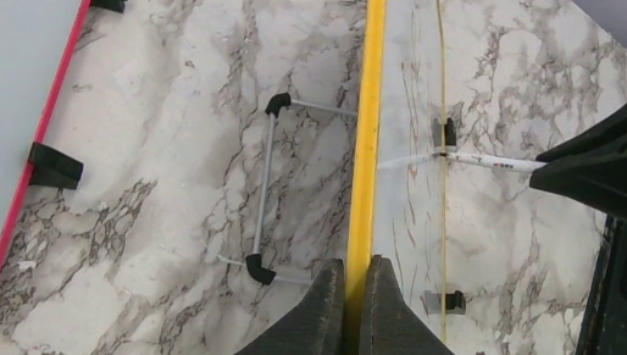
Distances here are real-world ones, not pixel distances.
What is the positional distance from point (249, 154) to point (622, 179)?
26.9 centimetres

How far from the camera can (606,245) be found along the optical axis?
0.52 m

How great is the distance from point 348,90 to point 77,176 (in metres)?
0.23

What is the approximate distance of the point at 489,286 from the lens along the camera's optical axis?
44.4 centimetres

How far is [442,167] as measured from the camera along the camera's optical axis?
470 millimetres

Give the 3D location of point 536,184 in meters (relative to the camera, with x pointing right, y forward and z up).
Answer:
(0.167, 0.377, -0.005)

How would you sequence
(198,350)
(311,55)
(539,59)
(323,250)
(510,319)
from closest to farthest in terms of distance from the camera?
(198,350) < (323,250) < (510,319) < (311,55) < (539,59)

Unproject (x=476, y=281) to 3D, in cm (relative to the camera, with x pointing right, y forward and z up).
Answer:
(14.2, 44.2, -9.0)

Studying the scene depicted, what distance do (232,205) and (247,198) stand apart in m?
0.01

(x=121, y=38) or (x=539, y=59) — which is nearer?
(x=121, y=38)

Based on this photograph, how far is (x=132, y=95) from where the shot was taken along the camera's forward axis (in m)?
0.40

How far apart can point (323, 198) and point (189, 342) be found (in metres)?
0.15

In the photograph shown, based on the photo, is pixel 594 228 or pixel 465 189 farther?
pixel 594 228

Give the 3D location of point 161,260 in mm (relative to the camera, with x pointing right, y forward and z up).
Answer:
(-98, 360, -55)

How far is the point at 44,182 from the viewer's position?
0.35m

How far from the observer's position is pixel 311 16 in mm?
497

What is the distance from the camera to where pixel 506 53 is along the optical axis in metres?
0.58

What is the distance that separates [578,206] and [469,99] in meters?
0.16

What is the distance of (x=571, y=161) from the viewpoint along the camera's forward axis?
1.150 ft

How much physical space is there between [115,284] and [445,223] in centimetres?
26.5

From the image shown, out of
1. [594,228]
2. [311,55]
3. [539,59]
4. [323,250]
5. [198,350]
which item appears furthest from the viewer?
[539,59]

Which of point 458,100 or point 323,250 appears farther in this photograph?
point 458,100

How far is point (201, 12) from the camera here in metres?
0.45
